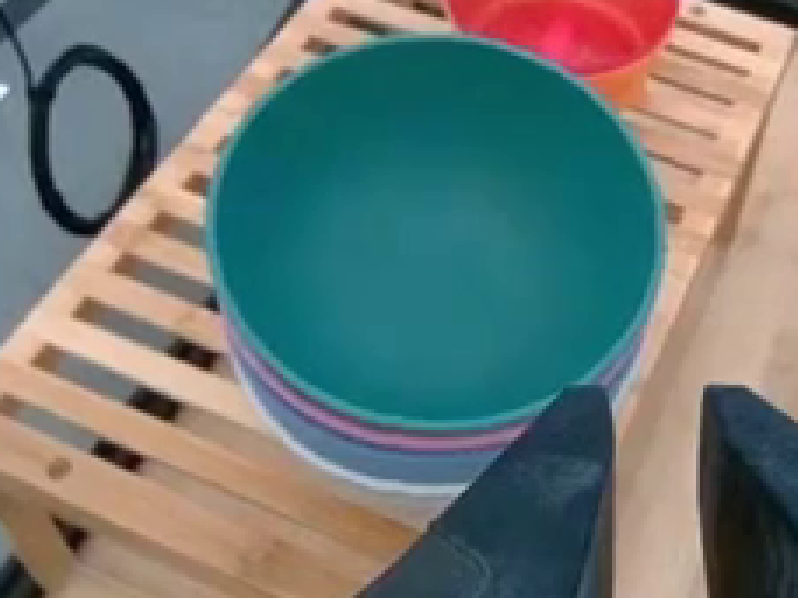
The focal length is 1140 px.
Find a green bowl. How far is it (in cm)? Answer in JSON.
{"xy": [435, 229], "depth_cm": 42.6}
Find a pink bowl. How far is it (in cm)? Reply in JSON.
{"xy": [295, 400], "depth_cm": 34.6}
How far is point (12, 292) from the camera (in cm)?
168.1
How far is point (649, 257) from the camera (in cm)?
38.0
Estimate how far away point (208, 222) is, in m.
0.36
